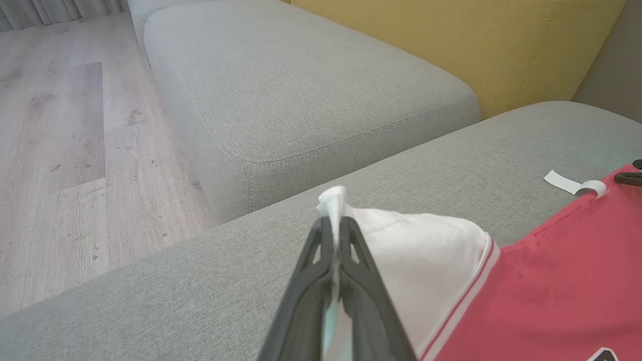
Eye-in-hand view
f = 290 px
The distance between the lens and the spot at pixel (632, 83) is 63.9 centimeters.
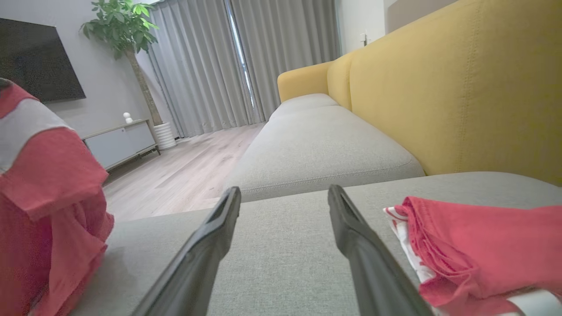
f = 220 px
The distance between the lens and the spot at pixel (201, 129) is 384.1 centimeters.
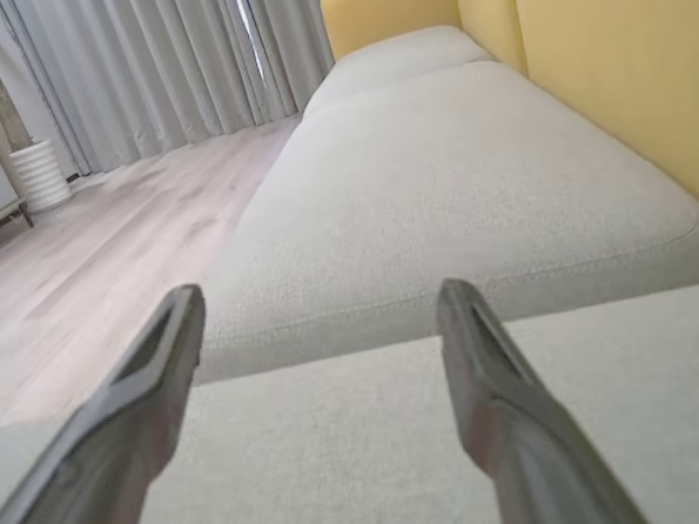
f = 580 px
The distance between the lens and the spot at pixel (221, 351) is 57.7 centimeters.
